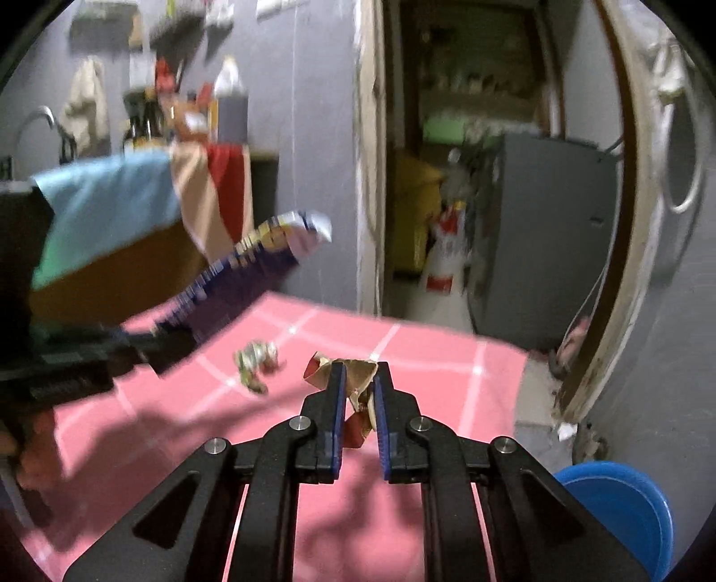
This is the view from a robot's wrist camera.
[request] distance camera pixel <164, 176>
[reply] 32.9 centimeters
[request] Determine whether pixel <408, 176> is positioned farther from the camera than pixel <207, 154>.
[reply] Yep
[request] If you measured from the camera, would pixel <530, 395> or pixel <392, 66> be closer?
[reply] Pixel <392, 66>
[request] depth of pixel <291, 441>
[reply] 6.5 centimeters
